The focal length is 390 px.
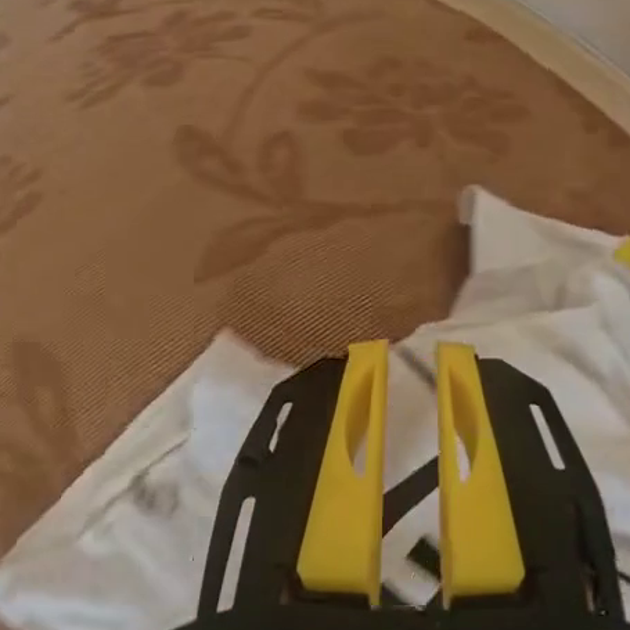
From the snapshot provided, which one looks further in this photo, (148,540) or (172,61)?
(172,61)

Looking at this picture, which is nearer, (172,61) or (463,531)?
(463,531)

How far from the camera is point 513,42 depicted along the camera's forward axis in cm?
39.8

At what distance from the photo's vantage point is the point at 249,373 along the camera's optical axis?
0.228m

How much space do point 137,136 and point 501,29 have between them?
0.458 metres

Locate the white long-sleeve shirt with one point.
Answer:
(608, 421)

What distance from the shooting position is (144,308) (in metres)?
0.252

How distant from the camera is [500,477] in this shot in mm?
70

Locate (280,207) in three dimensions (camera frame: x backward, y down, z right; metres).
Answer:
(-0.282, -0.077, -0.027)

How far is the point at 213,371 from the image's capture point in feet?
0.752

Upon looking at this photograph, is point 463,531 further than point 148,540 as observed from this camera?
No

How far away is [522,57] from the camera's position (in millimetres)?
384

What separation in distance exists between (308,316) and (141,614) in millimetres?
205

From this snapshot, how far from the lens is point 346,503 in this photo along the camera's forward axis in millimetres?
73

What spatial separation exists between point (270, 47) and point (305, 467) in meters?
0.420

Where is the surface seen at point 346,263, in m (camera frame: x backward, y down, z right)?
(-0.264, -0.034, 0.021)

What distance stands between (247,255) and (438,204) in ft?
0.479

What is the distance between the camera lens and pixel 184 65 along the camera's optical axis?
351mm
